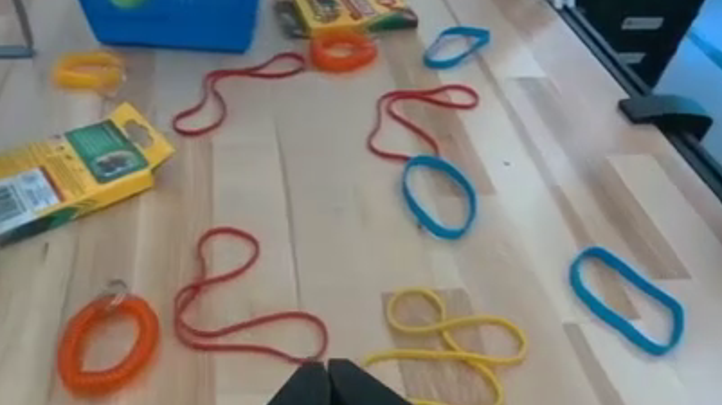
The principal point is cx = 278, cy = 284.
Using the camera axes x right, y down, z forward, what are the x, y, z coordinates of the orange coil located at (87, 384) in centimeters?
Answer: (-8.6, 4.5, 26.5)
